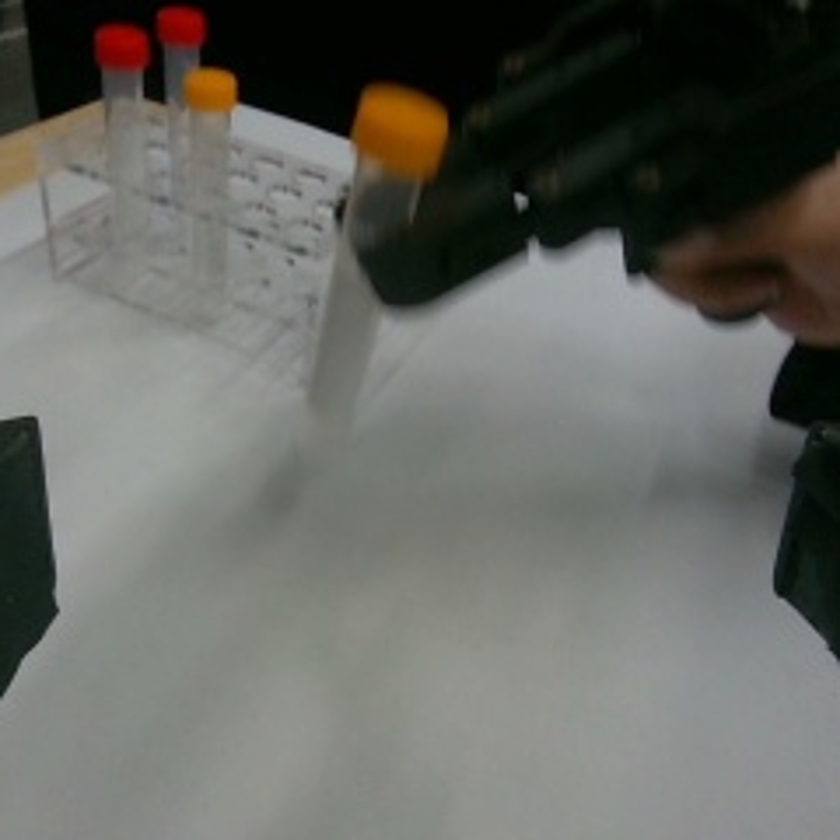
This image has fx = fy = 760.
[request] How wide is the orange cap at (400, 127) where the fingers would close on it?
[reply] 2.0 centimetres
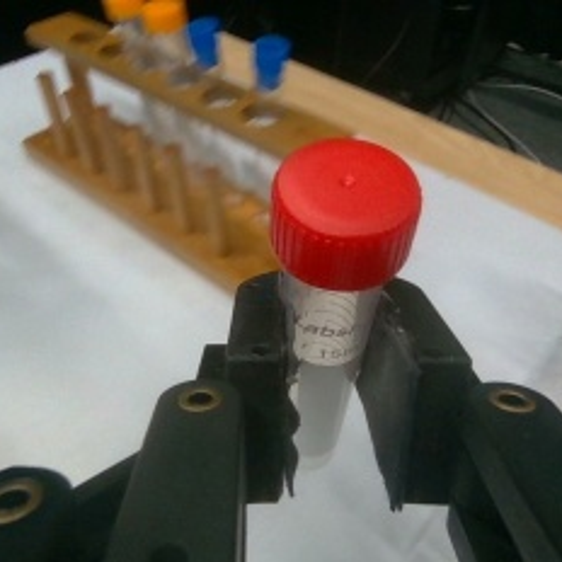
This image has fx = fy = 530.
[request] How wide is the red cap at (347, 187) where the fingers would close on it?
[reply] 1.7 centimetres
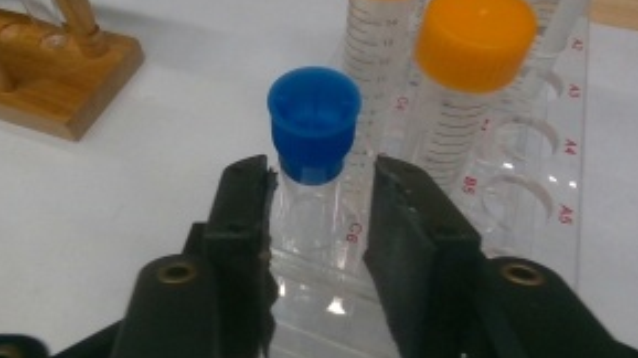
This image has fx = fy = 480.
[request] How wide is the blue cap where the fingers would close on it?
[reply] 1.2 centimetres
